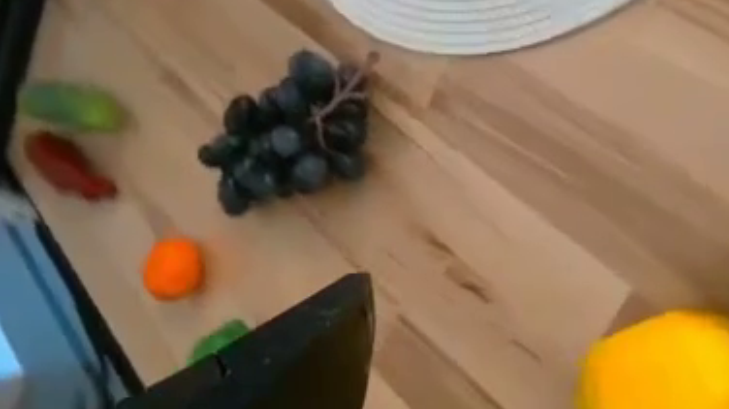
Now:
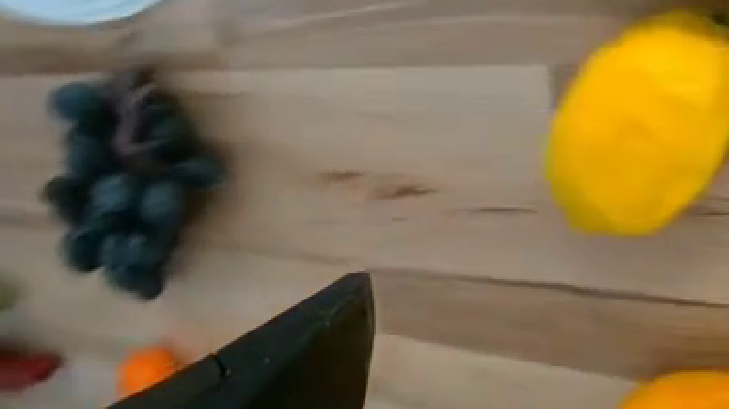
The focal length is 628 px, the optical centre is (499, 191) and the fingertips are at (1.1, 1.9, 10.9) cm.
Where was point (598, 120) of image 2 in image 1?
[641, 356]
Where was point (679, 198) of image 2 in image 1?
out of view
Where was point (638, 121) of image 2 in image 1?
[667, 375]
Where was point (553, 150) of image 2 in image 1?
[598, 352]
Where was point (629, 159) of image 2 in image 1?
[642, 395]
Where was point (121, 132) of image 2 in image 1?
[324, 108]
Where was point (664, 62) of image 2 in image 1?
[708, 353]
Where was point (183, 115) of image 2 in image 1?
[364, 124]
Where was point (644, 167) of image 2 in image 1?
out of view
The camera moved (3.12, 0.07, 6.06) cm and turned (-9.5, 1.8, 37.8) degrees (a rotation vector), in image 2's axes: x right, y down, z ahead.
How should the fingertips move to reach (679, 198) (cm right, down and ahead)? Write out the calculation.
Same point in image 1: out of view, so can't triangulate
Estimated depth ≈ 16.6 cm
Right of the camera = (x - centre x) × depth / focal length = (679 - 499) × 16.6 / 628 = 4.8 cm
Down from the camera = (y - centre y) × depth / focal length = (198 - 191) × 16.6 / 628 = 0.2 cm
Offset = (right, down, depth) - fingertips = (4.8, 0.2, 16.6) - (1.1, 1.9, 10.9) = (3.7, -1.7, 5.7) cm
If I closed now, would that point be between the fingertips? no
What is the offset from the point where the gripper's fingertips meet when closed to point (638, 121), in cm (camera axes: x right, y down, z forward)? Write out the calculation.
Same point in image 1: (667, 375)
Lens distortion: small
Corrected for the turn = (667, 375) rotated by (9.5, -1.8, -37.8) degrees = (687, 143)
Shift in x = 687 - 638 = 49 px
Pixels from centre = 687 - 499 = 188 px
Depth = (focal length × move right - pixels from centre × move ahead) / shift = (628 × 3.12 - 188 × 6.06) / 49 = (1959.36 - 1139.28) / 49 = 820.08 / 49 = 16.7 cm
Right of the camera = (x - centre x) × depth / focal length = (638 - 499) × 16.7 / 628 = 3.7 cm
Down from the camera = (y - centre y) × depth / focal length = (121 - 191) × 16.7 / 628 = -1.9 cm
Offset = (right, down, depth) - fingertips = (3.7, -1.9, 16.7) - (1.1, 1.9, 10.9) = (2.6, -3.8, 5.8) cm
If I closed now, would that point be between the fingertips? no
